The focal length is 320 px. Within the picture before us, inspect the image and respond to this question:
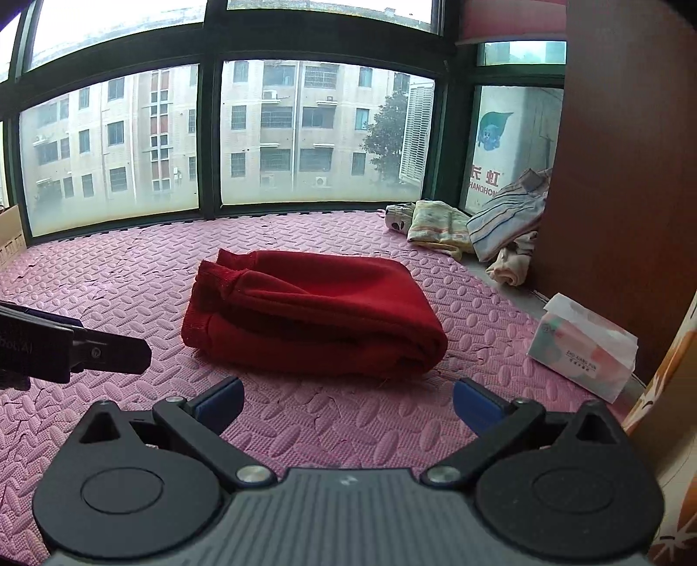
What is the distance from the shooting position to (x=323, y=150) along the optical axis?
754 millimetres

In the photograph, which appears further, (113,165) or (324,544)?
(113,165)

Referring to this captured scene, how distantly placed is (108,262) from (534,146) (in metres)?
1.187

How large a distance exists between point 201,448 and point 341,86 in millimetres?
832

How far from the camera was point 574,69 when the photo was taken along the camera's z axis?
0.288m

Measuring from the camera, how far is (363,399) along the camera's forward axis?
26.5 cm

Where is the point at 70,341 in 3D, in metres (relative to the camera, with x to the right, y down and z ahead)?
(-0.113, 0.017, 0.095)

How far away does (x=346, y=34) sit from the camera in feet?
1.864

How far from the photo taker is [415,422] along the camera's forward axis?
0.798 ft

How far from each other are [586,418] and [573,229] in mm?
425

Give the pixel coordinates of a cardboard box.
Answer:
(10, 233)

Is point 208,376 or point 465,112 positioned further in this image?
point 465,112

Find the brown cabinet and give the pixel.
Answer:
[619,183]

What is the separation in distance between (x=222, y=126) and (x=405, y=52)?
19.15 inches

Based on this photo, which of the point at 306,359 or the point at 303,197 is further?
the point at 303,197

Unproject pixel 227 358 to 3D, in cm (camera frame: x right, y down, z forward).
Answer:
(-11.1, 5.3, 28.3)

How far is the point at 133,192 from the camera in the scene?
2.140 ft

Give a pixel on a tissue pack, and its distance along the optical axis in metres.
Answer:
[584,346], 0.254 metres

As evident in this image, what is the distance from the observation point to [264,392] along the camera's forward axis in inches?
10.41

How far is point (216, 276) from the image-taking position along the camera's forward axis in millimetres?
275
